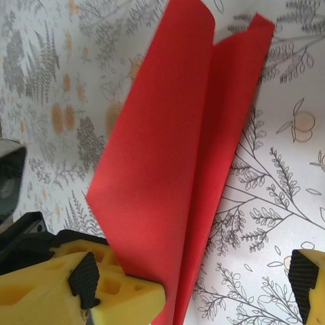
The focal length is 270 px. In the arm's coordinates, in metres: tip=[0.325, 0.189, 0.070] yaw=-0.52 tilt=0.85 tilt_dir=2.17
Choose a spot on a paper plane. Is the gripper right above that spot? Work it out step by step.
Paper plane: at (175, 162)
Where the gripper would land: (275, 222)
Gap right in the image ~ -0.026 m
Gap up in the image ~ 0.033 m
Image right, in the arm's axes = (cos(yaw), sin(yaw)) = (cos(-0.52), sin(-0.52)) = (0.868, -0.497)
Image up, in the arm's axes = (-sin(yaw), cos(yaw)) = (0.497, 0.868)
Move = gap right * image right + gap up * image up = -0.026 * (0.868, -0.497) + 0.033 * (0.497, 0.868) = (-0.006, 0.042) m
Goal = tip + move = (0.325, 0.189) + (-0.006, 0.042) = (0.319, 0.231) m
Length of the move = sqrt((-0.006)**2 + 0.042**2) = 0.042 m
Lined up (within 0.02 m)? 0.042 >= 0.02, so no
